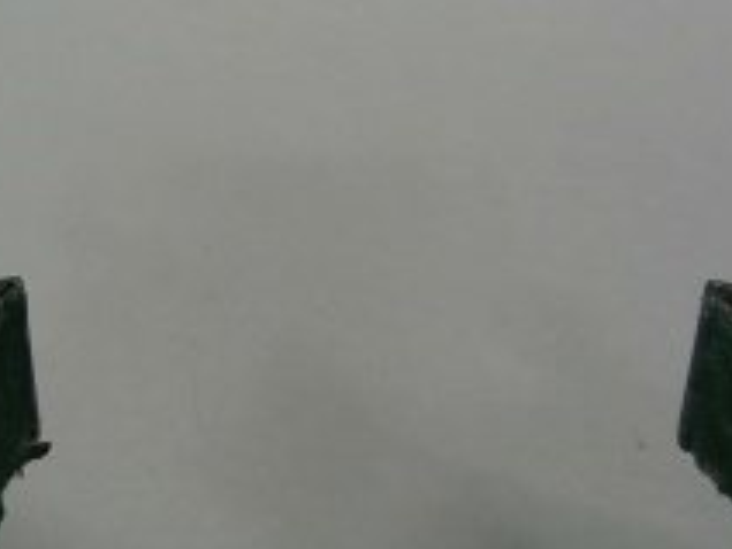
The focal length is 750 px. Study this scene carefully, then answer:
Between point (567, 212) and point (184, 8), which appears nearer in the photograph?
point (567, 212)

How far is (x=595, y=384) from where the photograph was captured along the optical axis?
14.1 cm

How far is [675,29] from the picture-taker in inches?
7.80

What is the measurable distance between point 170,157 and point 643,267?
0.102m

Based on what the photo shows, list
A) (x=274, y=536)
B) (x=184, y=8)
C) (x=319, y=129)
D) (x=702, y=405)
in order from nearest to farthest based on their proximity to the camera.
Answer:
(x=702, y=405) < (x=274, y=536) < (x=319, y=129) < (x=184, y=8)

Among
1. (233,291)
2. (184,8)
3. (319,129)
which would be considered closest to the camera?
(233,291)

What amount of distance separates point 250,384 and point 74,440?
1.28 inches

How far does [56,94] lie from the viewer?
17.5 centimetres

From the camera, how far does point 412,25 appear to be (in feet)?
0.635

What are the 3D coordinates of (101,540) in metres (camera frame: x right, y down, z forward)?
(-0.043, 0.043, 0.119)

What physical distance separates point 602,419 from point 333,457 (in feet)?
0.158

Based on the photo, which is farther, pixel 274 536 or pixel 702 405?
pixel 274 536

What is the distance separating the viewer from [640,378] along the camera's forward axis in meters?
0.143

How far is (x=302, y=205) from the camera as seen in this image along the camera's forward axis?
0.159 metres

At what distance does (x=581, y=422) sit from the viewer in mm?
137

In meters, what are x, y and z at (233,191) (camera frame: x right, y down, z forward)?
(-0.029, -0.018, 0.160)

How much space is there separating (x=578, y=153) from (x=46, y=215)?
0.117 metres

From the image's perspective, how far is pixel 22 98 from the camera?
0.174 metres

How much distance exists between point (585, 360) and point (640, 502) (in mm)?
27

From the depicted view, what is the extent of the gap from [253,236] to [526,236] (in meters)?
0.056

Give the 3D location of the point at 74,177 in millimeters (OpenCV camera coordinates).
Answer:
(-64, -21, 160)

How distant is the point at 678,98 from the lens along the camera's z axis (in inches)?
7.26

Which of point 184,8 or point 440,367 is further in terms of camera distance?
point 184,8
